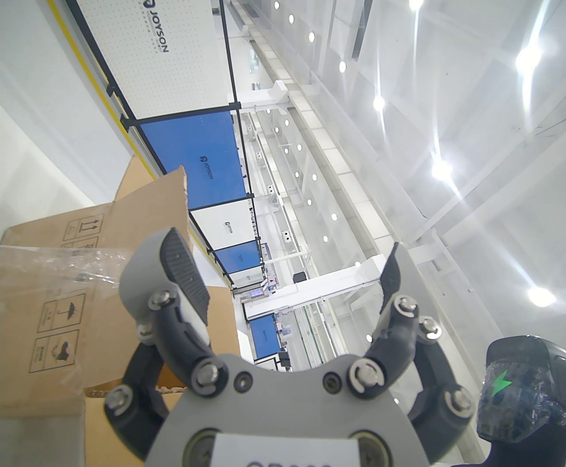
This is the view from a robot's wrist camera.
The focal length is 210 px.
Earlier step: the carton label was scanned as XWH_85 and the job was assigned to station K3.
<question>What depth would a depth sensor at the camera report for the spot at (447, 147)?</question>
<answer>Roughly 446 cm.</answer>
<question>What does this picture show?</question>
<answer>A tilted view past a grey two-fingered gripper shows open cardboard boxes, a row of white and blue partition panels, and a bright white ceiling with lights.</answer>
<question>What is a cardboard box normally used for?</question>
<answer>Packing, storing or shipping goods</answer>
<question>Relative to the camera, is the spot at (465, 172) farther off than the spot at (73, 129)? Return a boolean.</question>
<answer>True</answer>
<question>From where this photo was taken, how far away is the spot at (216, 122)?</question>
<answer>The depth is 230 cm.</answer>
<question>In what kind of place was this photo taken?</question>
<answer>It was taken in a large, brightly lit indoor hall, like a factory or warehouse.</answer>
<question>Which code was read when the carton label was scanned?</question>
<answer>XWH_85</answer>
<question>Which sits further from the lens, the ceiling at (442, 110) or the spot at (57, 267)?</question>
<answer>Farther: the ceiling at (442, 110)</answer>
